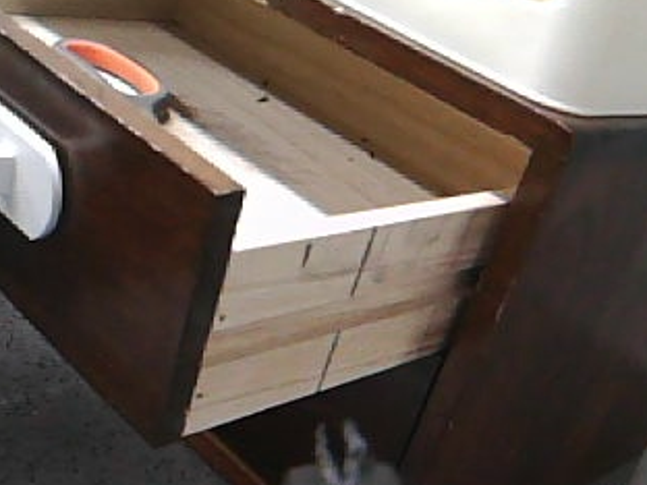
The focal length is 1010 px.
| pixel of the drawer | (117,231) |
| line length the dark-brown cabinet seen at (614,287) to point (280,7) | 7 inches |
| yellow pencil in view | no |
